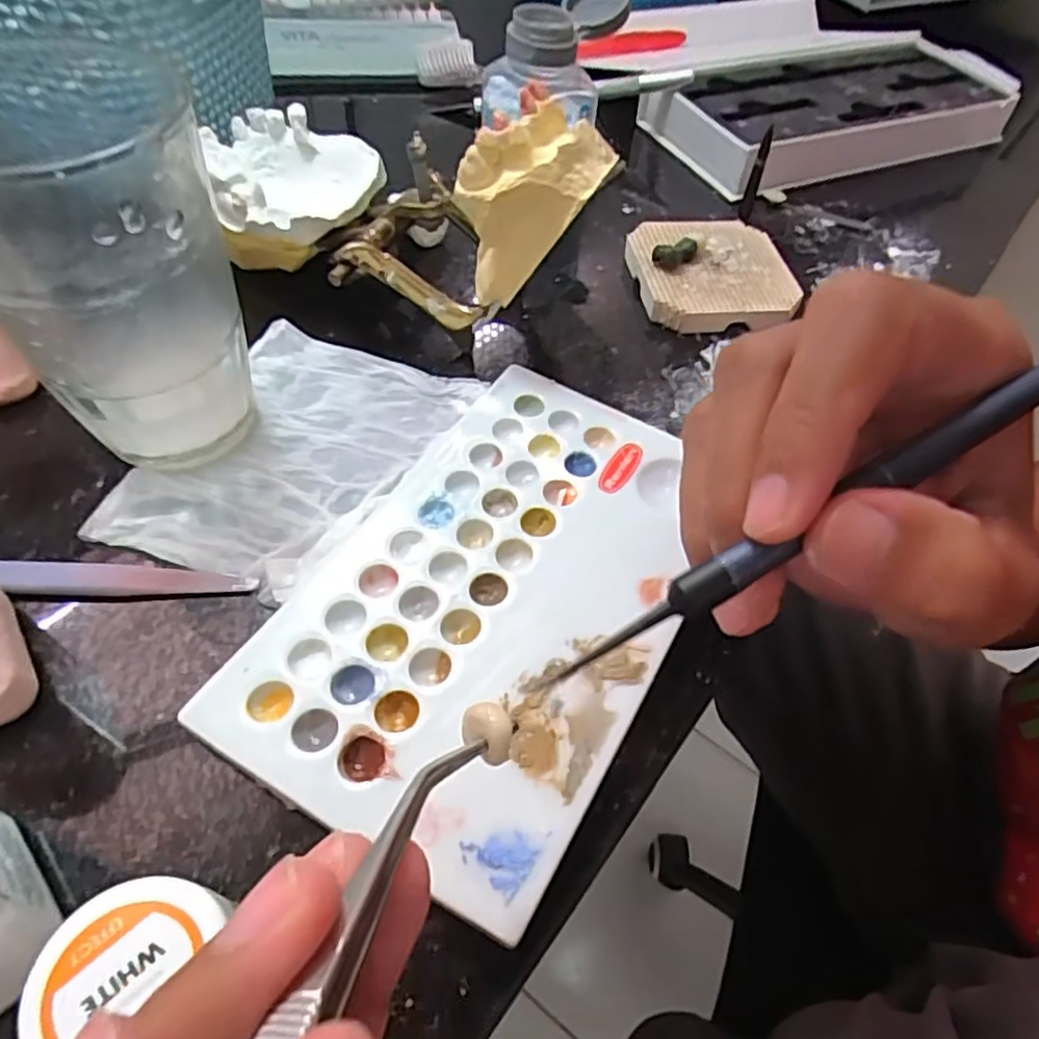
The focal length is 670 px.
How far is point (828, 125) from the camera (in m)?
0.375
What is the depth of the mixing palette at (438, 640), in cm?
19.1
